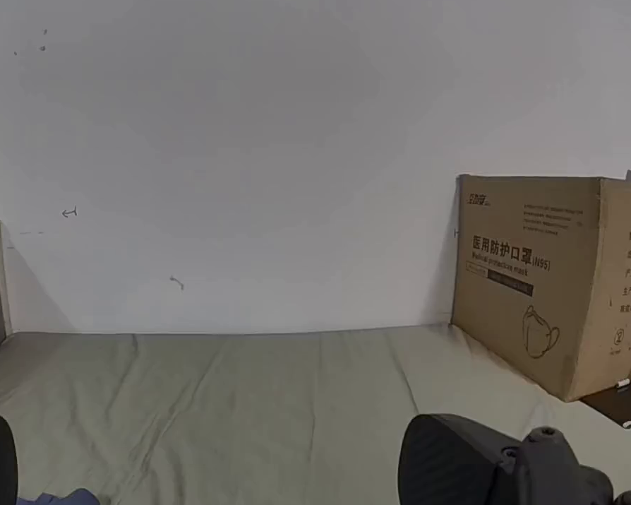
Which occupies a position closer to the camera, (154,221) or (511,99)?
(154,221)

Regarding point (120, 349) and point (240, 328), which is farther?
point (240, 328)

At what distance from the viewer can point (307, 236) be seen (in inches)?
48.41

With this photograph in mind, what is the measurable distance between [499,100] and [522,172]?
0.269 meters

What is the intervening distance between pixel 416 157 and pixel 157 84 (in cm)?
83.9

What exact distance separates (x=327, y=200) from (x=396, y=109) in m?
0.373

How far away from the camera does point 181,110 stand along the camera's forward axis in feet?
3.544

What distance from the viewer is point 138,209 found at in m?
1.096

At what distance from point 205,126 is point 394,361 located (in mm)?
846

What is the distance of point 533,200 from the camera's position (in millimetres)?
974

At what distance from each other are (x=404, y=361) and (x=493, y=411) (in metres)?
0.307

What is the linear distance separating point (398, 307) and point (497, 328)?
34.5 cm

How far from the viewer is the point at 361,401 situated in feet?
2.751

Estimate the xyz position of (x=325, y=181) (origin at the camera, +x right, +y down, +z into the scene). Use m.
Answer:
(0.033, -0.215, 1.217)

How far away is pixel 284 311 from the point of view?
1.248 meters

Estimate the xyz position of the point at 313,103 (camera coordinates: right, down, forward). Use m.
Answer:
(0.009, -0.448, 1.172)

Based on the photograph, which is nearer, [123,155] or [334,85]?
[123,155]

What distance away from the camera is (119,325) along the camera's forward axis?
3.717 ft

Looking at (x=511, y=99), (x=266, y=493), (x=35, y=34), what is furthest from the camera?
(x=511, y=99)

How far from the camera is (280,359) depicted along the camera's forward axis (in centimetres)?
103.9

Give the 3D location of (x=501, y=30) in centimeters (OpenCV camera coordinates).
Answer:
(74.4, -79.3, 128.3)

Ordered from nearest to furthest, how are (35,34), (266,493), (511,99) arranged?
(266,493) → (35,34) → (511,99)

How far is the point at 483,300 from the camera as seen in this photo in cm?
120.0
